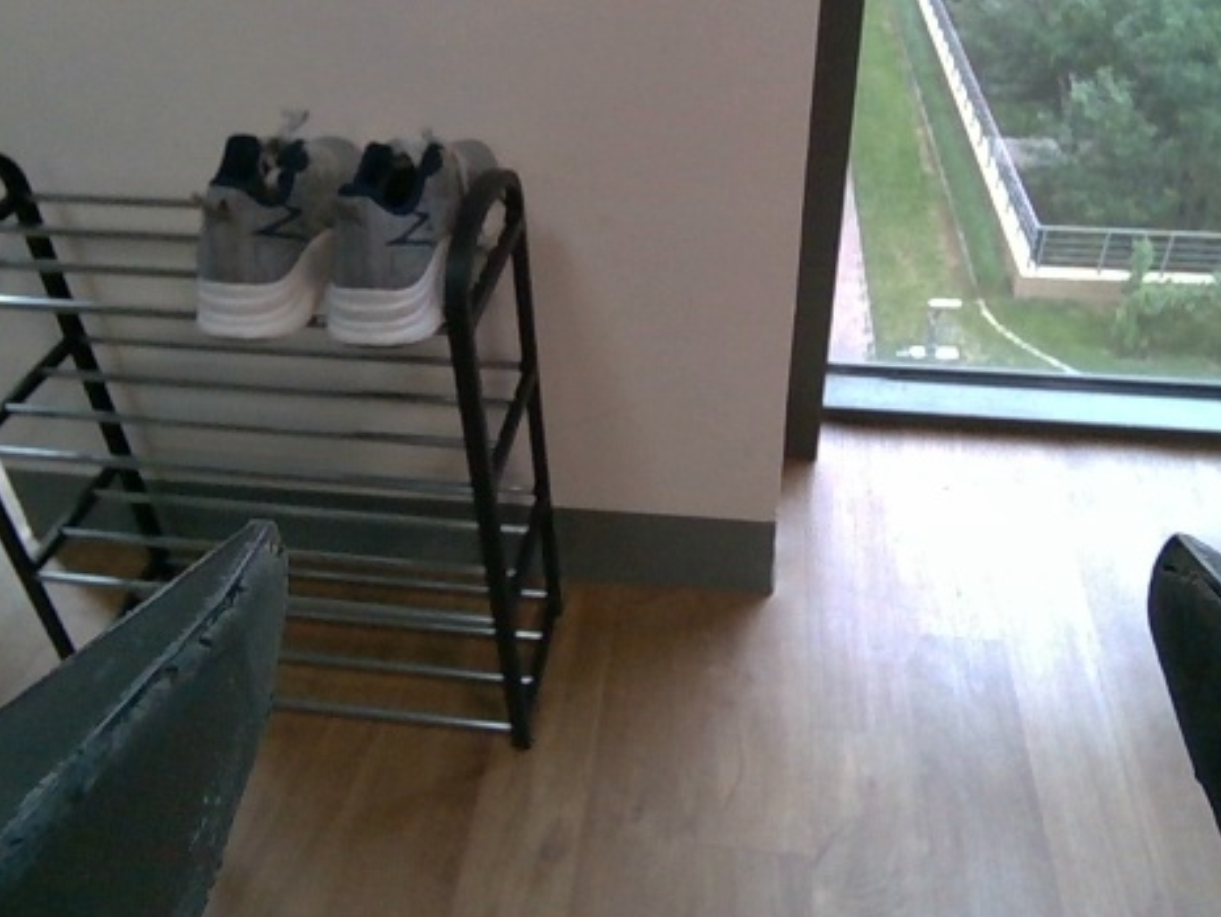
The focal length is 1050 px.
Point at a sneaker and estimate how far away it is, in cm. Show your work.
Position in the image: (271, 203)
Endpoints: (241, 336), (290, 140)
Apparent size = √((290 − 241)² + (336 − 140)²) = 202 px
True size ≈ 14.3 cm
Depth = focal length × true size / apparent size = 1050 × 14.3 / 202 = 74.3 cm
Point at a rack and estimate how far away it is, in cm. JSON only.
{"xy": [119, 438], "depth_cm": 94.2}
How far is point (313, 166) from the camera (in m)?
0.737
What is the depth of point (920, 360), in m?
1.303
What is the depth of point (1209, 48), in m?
1.038
